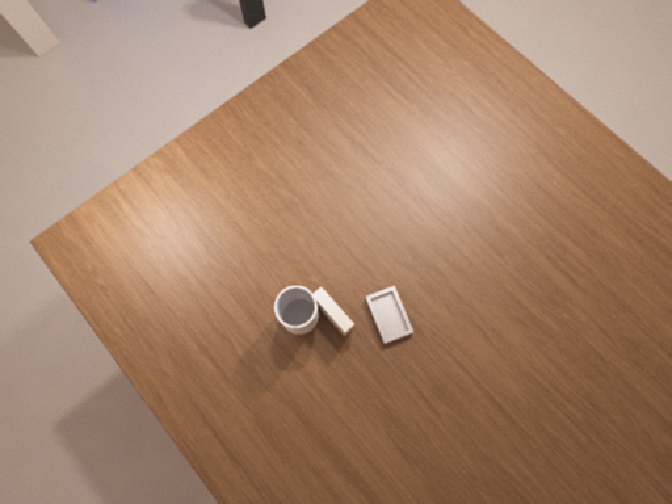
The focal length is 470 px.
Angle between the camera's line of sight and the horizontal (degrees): 73
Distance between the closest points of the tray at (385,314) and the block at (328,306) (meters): 0.042
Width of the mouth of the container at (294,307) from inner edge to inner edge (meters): 0.064
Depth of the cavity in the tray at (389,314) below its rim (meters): 0.009
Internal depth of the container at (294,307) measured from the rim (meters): 0.095
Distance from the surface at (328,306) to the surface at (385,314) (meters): 0.114
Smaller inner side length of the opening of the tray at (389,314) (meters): 0.044
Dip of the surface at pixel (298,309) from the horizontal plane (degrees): 0
